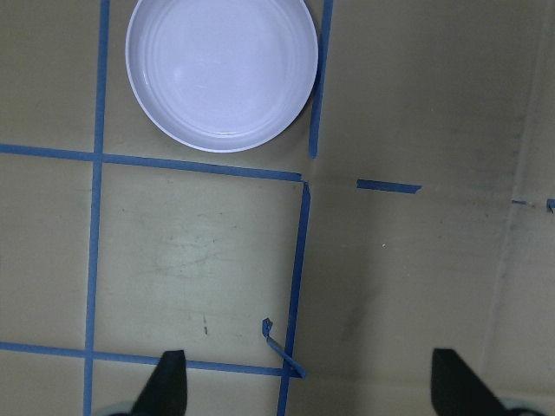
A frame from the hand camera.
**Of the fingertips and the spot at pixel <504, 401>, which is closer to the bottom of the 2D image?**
The spot at pixel <504, 401>.

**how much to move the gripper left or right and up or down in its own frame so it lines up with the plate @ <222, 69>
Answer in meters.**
Left by 0.076 m / up by 0.181 m.

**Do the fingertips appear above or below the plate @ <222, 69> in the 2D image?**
Below.

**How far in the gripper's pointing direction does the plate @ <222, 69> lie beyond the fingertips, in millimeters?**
300 mm.

